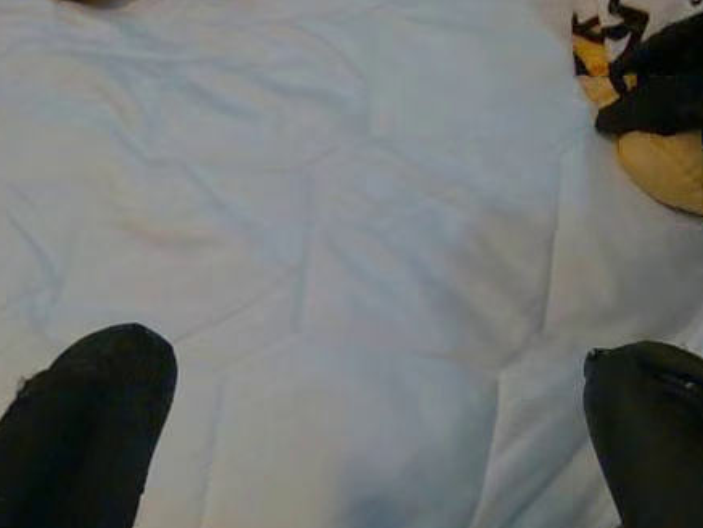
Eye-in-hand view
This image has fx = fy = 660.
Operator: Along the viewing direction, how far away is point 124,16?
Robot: It's about 42.2 cm away.
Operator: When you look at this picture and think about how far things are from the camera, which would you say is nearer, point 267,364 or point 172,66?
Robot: I'd say point 267,364.
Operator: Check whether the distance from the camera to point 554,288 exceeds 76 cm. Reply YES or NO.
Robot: NO
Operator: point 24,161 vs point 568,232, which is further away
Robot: Point 24,161 is further away.
